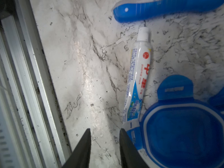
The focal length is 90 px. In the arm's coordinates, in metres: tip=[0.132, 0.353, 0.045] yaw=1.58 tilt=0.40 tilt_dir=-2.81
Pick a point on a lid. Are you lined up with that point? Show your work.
Lid: pixel (185, 131)
Going straight down, the gripper lands at: (109, 119)
Gap right in the picture ≈ 0.090 m
Gap up in the picture ≈ -0.004 m
Picture right, in the arm's axes = (cos(yaw), sin(yaw)) = (cos(1.58), sin(1.58)) = (-0.009, 1.000)
Picture up, in the arm's axes = (-sin(yaw), cos(yaw)) = (-1.000, -0.009)
Move = gap right · picture right + gap up · picture up = 0.090 · (-0.009, 1.000) + (-0.004) · (-1.000, -0.009) = (0.003, 0.090) m
Goal = tip + move = (0.132, 0.353) + (0.003, 0.090) = (0.135, 0.443) m
Distance to move = √(0.003² + 0.090²) = 0.090 m
Lined up (within 0.02 m)? 0.090 ≥ 0.02, so no
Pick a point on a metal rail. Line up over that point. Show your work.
Metal rail: pixel (18, 73)
Going straight down, the gripper lands at: (109, 119)
Gap right in the picture ≈ -0.138 m
Gap up in the picture ≈ 0.058 m
Picture right, in the arm's axes = (cos(yaw), sin(yaw)) = (cos(1.58), sin(1.58)) = (-0.009, 1.000)
Picture up, in the arm's axes = (-sin(yaw), cos(yaw)) = (-1.000, -0.009)
Move = gap right · picture right + gap up · picture up = -0.138 · (-0.009, 1.000) + 0.058 · (-1.000, -0.009) = (-0.057, -0.139) m
Goal = tip + move = (0.132, 0.353) + (-0.057, -0.139) = (0.075, 0.214) m
Distance to move = √((-0.057)² + (-0.139)²) = 0.150 m
Lined up to begin with (within 0.02 m)? 0.150 ≥ 0.02, so no
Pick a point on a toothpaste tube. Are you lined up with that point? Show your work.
Toothpaste tube: pixel (139, 75)
Going straight down, the gripper lands at: (109, 119)
Gap right in the picture ≈ 0.034 m
Gap up in the picture ≈ 0.057 m
Picture right, in the arm's axes = (cos(yaw), sin(yaw)) = (cos(1.58), sin(1.58)) = (-0.009, 1.000)
Picture up, in the arm's axes = (-sin(yaw), cos(yaw)) = (-1.000, -0.009)
Move = gap right · picture right + gap up · picture up = 0.034 · (-0.009, 1.000) + 0.057 · (-1.000, -0.009) = (-0.057, 0.033) m
Goal = tip + move = (0.132, 0.353) + (-0.057, 0.033) = (0.075, 0.386) m
Distance to move = √((-0.057)² + 0.033²) = 0.066 m
Lined up (within 0.02 m)? 0.066 ≥ 0.02, so no
